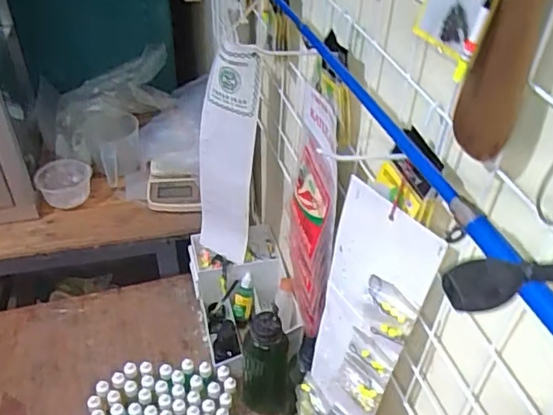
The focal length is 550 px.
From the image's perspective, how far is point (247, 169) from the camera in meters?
0.841

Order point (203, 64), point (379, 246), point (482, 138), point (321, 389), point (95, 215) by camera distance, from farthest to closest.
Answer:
point (203, 64) → point (95, 215) → point (321, 389) → point (379, 246) → point (482, 138)

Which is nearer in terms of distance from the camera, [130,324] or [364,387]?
[364,387]

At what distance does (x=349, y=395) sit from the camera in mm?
548

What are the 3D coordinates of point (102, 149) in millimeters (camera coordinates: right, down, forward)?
(-334, -111, 1056)

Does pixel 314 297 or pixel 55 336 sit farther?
pixel 55 336

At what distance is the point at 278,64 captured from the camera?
0.734m

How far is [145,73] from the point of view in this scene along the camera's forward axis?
1.167 meters

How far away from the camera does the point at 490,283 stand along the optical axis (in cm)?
20.2

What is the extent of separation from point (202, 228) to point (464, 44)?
2.291 feet

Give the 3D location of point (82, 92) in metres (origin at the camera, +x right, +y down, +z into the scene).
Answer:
(-0.394, -0.233, 1.120)

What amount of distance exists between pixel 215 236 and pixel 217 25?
0.536 metres

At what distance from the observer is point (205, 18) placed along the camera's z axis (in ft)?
4.030

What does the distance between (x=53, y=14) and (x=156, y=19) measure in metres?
0.210

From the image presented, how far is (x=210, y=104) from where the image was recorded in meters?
0.772

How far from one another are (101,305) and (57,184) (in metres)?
0.263

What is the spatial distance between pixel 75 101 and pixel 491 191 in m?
0.949

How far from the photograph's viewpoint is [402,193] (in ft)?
1.386

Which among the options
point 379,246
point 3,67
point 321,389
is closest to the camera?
point 379,246

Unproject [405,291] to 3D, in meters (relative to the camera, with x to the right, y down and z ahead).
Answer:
(0.105, 0.068, 0.449)

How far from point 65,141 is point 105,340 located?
449 mm

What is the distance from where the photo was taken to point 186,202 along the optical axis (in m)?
1.017
